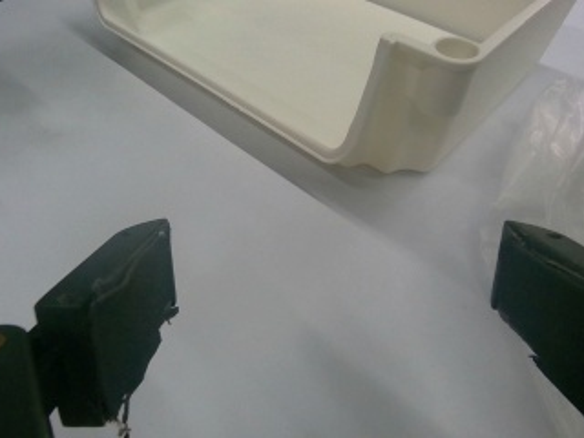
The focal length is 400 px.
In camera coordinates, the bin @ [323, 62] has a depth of 28.4 centimeters.
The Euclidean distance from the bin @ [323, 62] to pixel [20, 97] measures 20.7 centimeters.
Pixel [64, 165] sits 22.6 centimeters from the camera.
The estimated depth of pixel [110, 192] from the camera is 21.3 centimeters.
